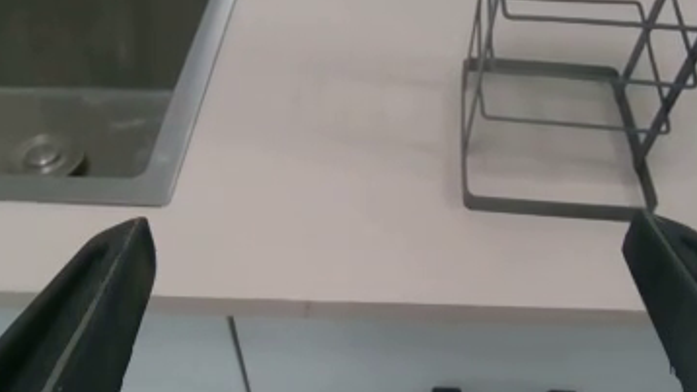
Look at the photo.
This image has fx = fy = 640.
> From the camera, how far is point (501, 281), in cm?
36.5cm
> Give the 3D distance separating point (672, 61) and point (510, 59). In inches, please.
5.6in
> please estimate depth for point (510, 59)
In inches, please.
21.1in
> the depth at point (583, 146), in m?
0.454m
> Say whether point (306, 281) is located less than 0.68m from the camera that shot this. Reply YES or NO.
YES
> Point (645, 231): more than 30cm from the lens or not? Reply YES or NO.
NO
